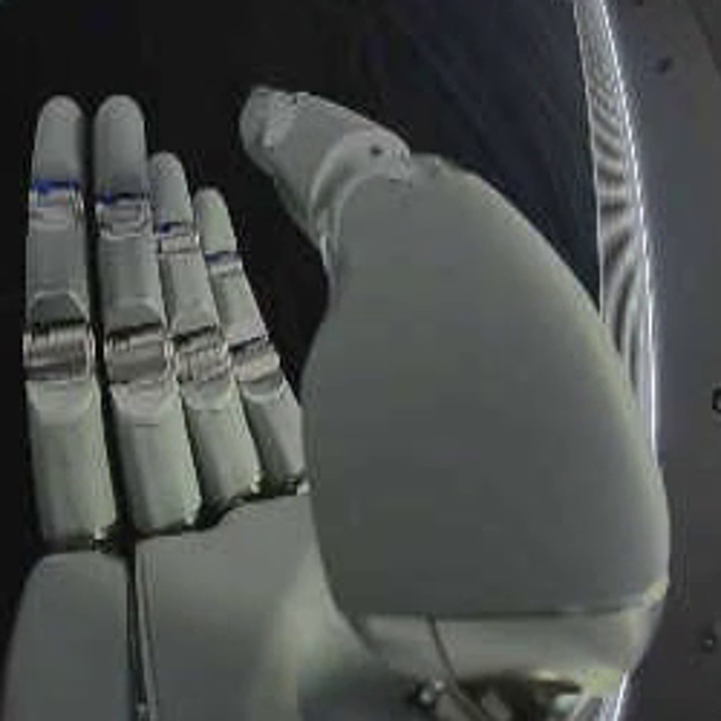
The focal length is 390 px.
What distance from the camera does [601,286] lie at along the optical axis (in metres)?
1.674

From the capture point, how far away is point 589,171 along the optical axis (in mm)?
1724

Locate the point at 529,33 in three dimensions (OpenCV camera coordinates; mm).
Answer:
(786, -1127, 1378)

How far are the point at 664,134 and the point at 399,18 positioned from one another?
1567 mm

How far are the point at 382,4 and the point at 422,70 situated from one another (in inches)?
7.07

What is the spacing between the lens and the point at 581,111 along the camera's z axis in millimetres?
1738

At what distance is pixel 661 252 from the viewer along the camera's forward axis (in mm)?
1467

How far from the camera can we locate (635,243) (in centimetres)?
156.4

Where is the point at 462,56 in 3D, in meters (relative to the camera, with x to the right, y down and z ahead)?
(0.334, -0.741, 1.025)

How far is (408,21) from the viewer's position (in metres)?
0.873

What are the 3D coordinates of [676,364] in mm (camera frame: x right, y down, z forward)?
(1328, 79, 1356)

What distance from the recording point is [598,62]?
5.943ft

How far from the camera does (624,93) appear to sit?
1.676 meters

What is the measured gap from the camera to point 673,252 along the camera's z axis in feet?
4.650
